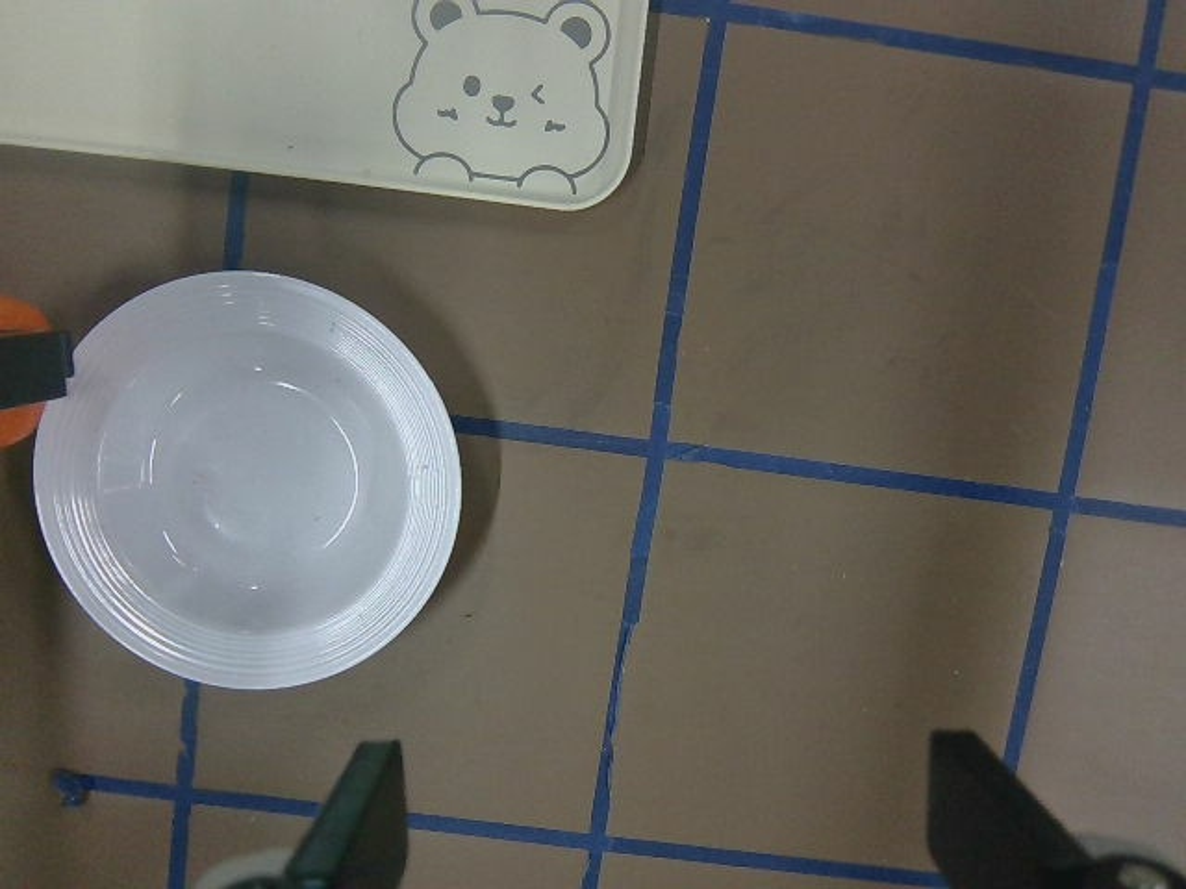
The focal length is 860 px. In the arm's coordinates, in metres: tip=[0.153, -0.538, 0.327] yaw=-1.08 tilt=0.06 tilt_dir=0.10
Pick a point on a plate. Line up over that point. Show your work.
Plate: at (249, 471)
Where the gripper would land: (606, 515)
Offset right in the picture ≈ -0.197 m
Offset up in the picture ≈ 0.032 m
Picture right, in the arm's axes = (cos(yaw), sin(yaw)) = (cos(-1.08), sin(-1.08)) = (0.471, -0.882)
Picture up, in the arm's axes = (-sin(yaw), cos(yaw)) = (0.882, 0.471)
Move = offset right * picture right + offset up * picture up = -0.197 * (0.471, -0.882) + 0.032 * (0.882, 0.471) = (-0.065, 0.189) m
Target = tip + move = (0.153, -0.538) + (-0.065, 0.189) = (0.088, -0.349) m
Distance to move = sqrt((-0.065)^2 + 0.189^2) = 0.200 m
Lined up before moving (within 0.02 m)? 0.200 >= 0.02, so no
